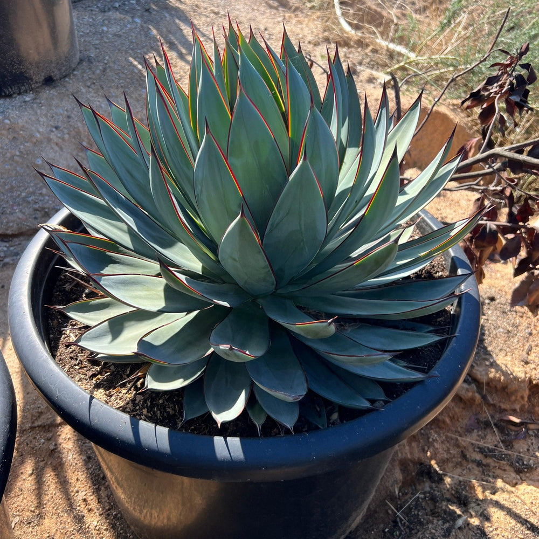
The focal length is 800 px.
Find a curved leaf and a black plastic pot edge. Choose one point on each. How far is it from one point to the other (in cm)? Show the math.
Curved leaf: pixel (255, 159), depth: about 79.6 cm
Black plastic pot edge: pixel (231, 449), depth: about 77.8 cm
Gap across the image: about 28.7 cm
Depth gap = 79.6 - 77.8 = 1.8 cm
Straight-line distance = sqrt(gap across the image^2 + depth gap^2) = sqrt(28.7^2 + 1.8^2) = 28.8 cm
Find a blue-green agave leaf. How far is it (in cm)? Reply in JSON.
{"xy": [374, 306], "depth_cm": 84.4}
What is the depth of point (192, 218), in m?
0.868
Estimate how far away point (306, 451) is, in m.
0.783
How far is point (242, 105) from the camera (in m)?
0.758
